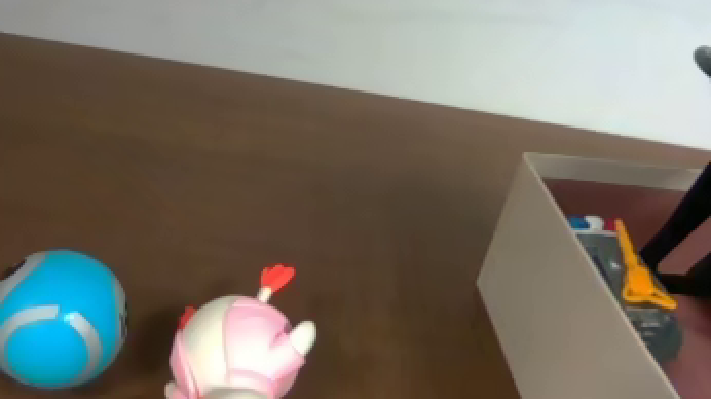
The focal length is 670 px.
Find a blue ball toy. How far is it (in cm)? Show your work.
Position in the image: (56, 301)
Edges: (53, 251), (53, 387)
Size in the image = 387 - 251 = 136 px
True size: about 5.5 cm
Distance = focal length * true size / size in the image = 670 * 5.5 / 136 = 27.1 cm
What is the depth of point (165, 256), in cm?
38.5
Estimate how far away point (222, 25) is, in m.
0.602
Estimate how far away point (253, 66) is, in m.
0.621
